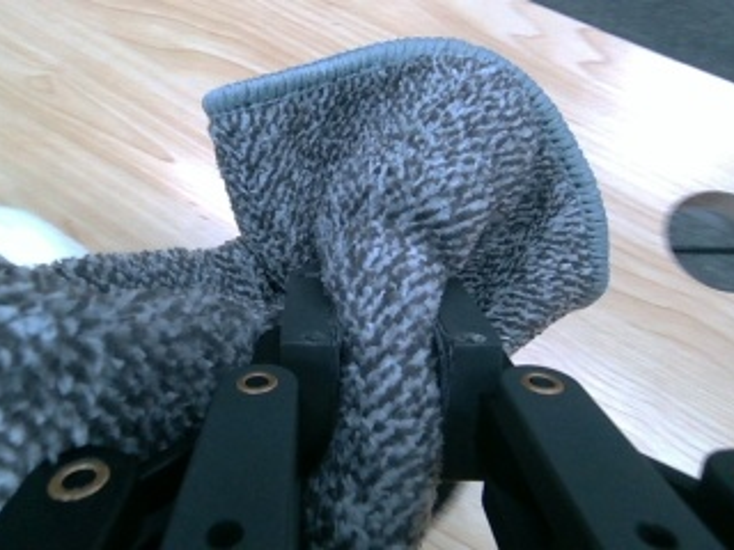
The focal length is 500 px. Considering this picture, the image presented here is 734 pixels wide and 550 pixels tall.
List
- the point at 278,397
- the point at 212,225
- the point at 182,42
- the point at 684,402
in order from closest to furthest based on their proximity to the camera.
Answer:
the point at 278,397 < the point at 684,402 < the point at 212,225 < the point at 182,42

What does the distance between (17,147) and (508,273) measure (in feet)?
0.904

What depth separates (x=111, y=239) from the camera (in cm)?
24.1

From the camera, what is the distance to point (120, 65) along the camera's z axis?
0.278m

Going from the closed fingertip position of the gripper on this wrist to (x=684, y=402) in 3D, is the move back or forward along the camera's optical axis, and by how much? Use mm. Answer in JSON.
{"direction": "forward", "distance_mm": 100}

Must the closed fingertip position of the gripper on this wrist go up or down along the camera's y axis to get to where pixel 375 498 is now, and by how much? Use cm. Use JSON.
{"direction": "down", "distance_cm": 2.5}

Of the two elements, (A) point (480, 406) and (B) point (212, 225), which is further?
(B) point (212, 225)

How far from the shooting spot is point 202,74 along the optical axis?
0.274 meters

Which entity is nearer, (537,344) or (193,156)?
(537,344)

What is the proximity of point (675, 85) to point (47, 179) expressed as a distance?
0.331 metres

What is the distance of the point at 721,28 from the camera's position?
3.491ft

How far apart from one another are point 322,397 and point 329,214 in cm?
3.3

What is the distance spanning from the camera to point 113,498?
52mm

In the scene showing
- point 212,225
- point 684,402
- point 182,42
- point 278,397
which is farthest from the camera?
point 182,42

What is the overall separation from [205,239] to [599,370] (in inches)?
7.38

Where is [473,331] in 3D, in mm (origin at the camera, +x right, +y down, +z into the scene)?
(16, 9, 80)

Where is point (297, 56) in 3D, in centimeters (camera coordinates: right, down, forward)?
(-4.0, -12.3, 27.7)

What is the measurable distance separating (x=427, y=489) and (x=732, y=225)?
23.9 centimetres

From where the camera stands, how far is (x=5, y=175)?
25.5cm

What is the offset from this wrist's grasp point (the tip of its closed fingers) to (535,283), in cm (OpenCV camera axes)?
(3.9, -0.5, 0.6)

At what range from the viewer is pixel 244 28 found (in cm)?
28.5

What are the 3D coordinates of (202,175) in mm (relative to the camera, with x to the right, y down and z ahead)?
(-85, -52, 252)

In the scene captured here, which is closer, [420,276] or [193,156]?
[420,276]

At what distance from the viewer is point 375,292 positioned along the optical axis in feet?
0.266

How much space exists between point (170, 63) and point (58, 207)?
0.104 metres

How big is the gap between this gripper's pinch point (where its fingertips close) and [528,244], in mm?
40

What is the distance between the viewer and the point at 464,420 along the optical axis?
7.8cm
